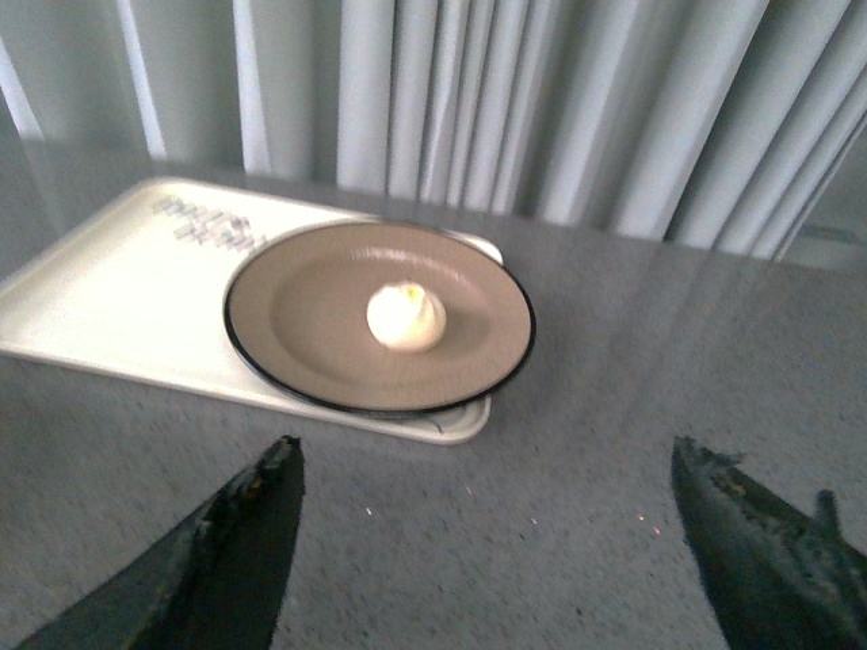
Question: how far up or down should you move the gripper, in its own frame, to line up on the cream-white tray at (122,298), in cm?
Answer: 12.6 centimetres down

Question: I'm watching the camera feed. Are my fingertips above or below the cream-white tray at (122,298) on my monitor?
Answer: below

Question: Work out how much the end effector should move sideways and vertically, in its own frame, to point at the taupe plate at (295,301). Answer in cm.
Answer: 11.9 centimetres left, 12.4 centimetres down

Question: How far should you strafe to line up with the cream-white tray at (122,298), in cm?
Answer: 26.4 centimetres left

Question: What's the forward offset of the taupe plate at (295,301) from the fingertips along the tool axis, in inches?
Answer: 12.1 inches

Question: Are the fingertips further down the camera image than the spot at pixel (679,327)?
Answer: yes

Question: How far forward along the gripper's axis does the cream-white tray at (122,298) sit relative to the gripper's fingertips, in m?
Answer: 0.316 metres

